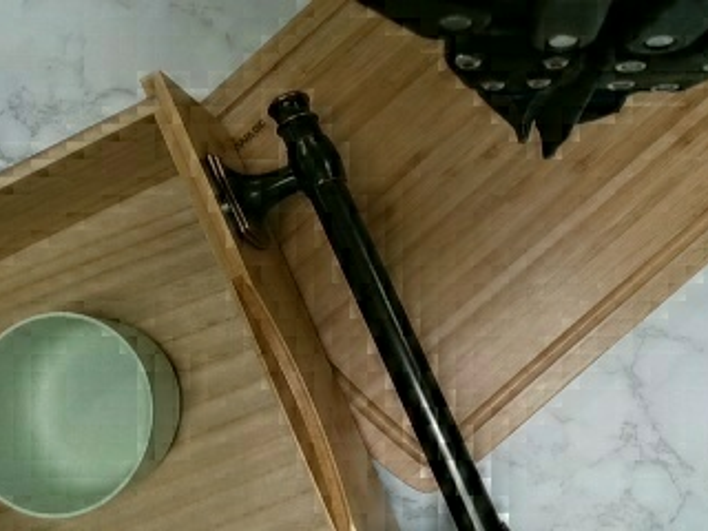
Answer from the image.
Q: distance between the cutting board seen at (x=545, y=244) and the pale green bowl seen at (x=58, y=412)?

~321mm.

From where this photo was taken, how far away is the cutting board seen at (x=545, y=244)?

~424mm.

how much deeper in the frame is the pale green bowl seen at (x=58, y=412) than the black bar handle seen at (x=368, y=277)

~77mm.

Could you tell me how far apart the spot at pixel (x=532, y=244) and the black bar handle seen at (x=368, y=277) really are?

~123mm.

Can you tell how far the spot at pixel (x=532, y=244) is from the camera?

~425mm.

Camera distance of the spot at pixel (x=259, y=111)?

~460mm.

Work out how far the spot at pixel (x=585, y=310) is from the camera's viewpoint.

~417mm.

How far is the spot at pixel (x=399, y=505) from where the picture was taken?

~433mm.

